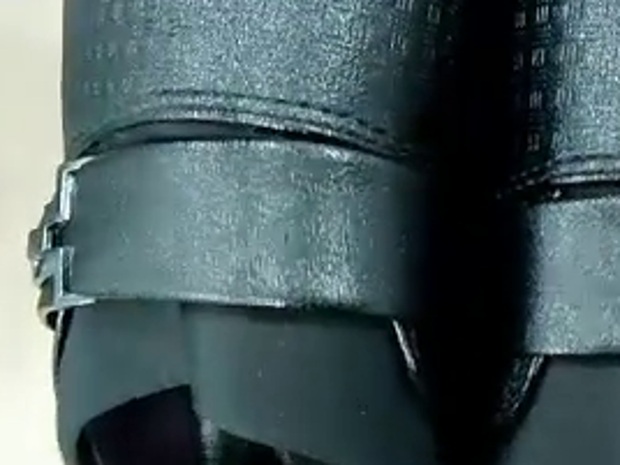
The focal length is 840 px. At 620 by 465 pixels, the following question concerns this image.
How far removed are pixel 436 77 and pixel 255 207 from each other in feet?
0.11

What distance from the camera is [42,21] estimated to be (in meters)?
0.33

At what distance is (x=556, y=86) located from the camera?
11.1 centimetres

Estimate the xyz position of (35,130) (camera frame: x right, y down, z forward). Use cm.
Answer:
(-11.2, -4.0, 32.8)

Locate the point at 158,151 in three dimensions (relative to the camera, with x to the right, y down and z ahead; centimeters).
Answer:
(-2.1, -1.1, 11.2)

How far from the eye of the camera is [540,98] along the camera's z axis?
0.372 ft

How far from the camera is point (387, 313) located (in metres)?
0.11

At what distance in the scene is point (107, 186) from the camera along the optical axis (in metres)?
0.12

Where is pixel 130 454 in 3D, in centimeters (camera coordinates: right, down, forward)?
(-2.8, 3.4, 12.6)

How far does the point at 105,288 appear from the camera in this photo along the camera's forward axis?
11.6cm

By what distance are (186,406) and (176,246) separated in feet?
0.10

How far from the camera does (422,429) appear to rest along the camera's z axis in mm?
116

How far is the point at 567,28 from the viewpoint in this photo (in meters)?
0.11

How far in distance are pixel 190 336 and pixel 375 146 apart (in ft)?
0.12

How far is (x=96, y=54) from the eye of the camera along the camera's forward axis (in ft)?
0.39

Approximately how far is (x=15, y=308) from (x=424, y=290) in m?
0.26

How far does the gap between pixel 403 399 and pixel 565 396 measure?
0.073ft

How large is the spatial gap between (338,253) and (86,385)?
4.3 cm
